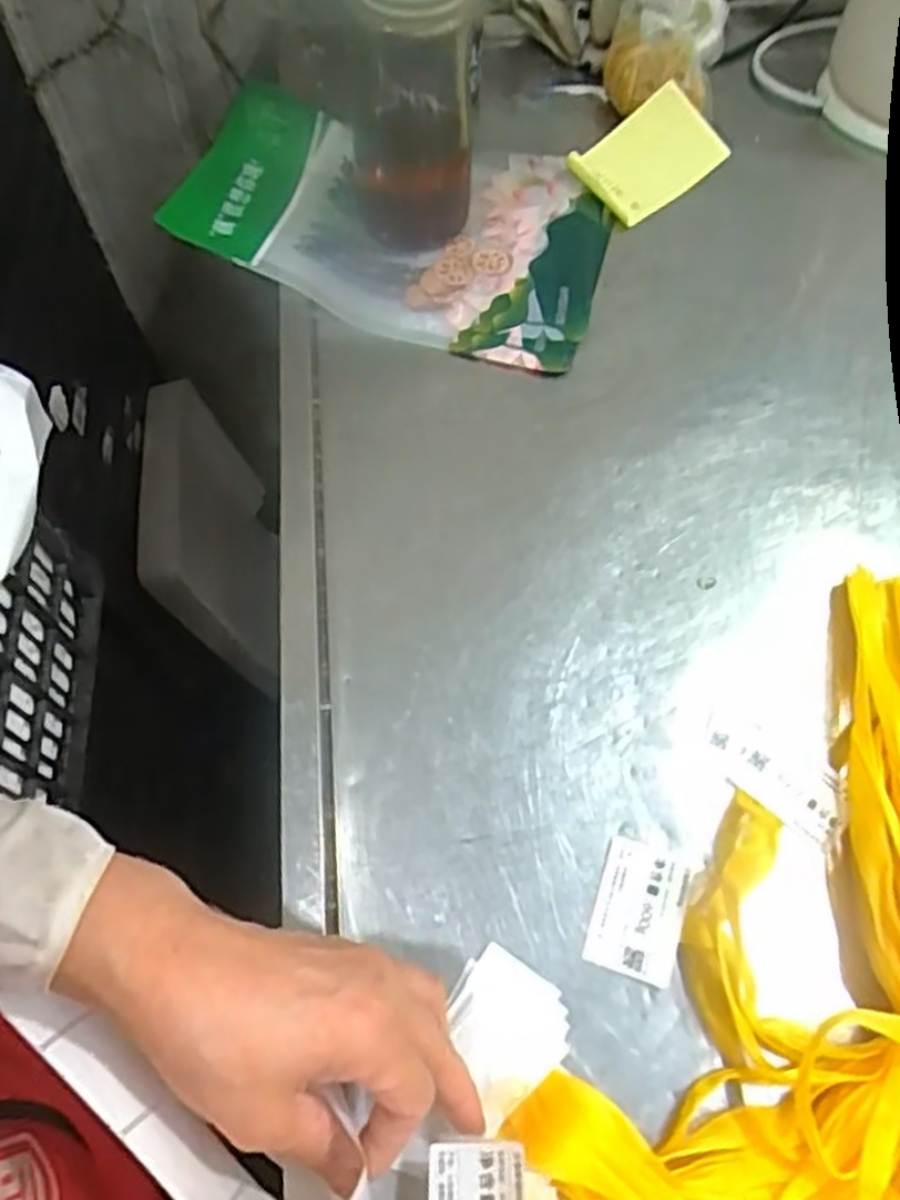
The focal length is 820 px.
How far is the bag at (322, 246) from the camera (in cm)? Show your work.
Endpoints: (158, 208), (590, 315)
Physical size ≈ 33.0 cm
Size in the image = sqrt((590 - 158)^2 + (315 - 208)^2) = 445 px
Depth = focal length * physical size / size in the image = 820 * 33.0 / 445 = 60.8 cm
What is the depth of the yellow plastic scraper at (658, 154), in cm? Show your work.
Endpoints: (595, 197), (704, 117)
Physical size ≈ 10.7 cm
Size in the image = sqrt((704 - 595)^2 + (197 - 117)^2) = 135 px
Depth = focal length * physical size / size in the image = 820 * 10.7 / 135 = 65.0 cm
